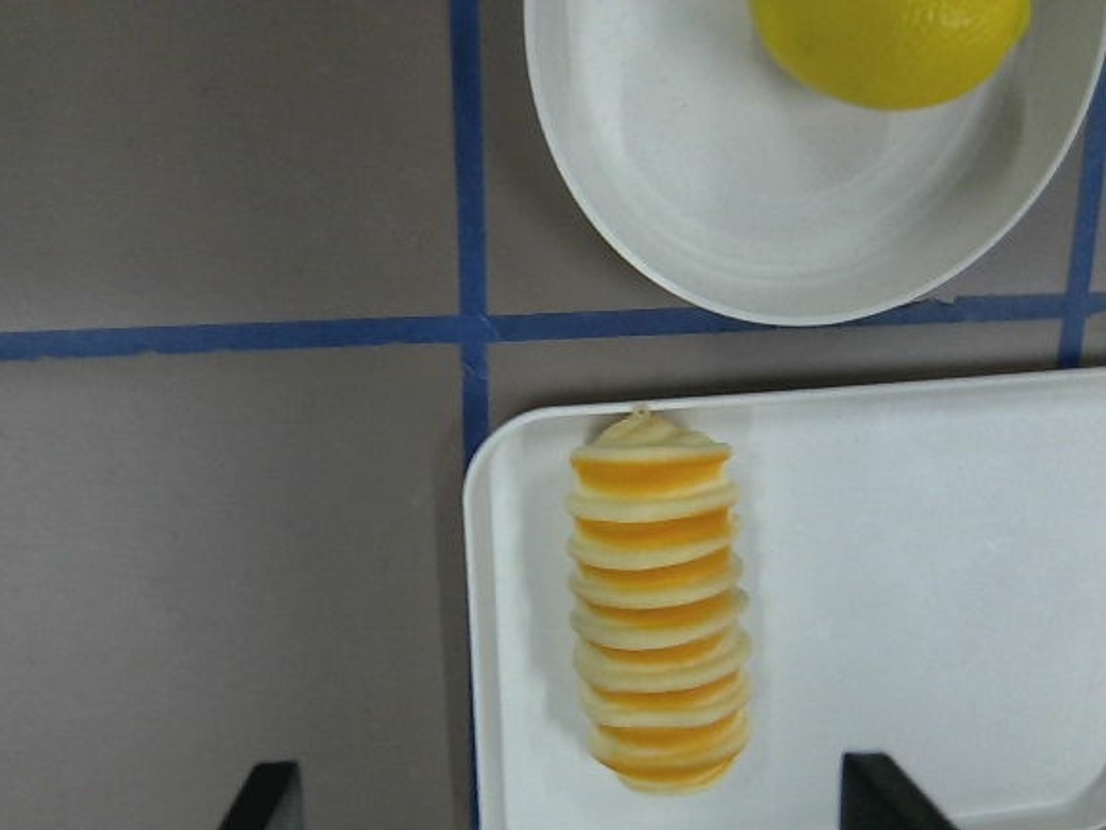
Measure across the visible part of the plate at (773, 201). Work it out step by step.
Physical size ~ 17.6 cm
Edges: (555, 162), (1059, 162)
Apparent size = 1059 - 555 = 504 px
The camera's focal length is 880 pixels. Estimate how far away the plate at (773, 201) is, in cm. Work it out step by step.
Depth = focal length * physical size / apparent size = 880 * 17.6 / 504 = 30.7 cm
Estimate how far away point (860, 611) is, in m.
0.372
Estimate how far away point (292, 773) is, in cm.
14.2
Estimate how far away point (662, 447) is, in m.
0.307
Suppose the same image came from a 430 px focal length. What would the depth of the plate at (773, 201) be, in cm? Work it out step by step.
Depth = focal length * physical size / apparent size = 430 * 17.6 / 504 = 15.0 cm
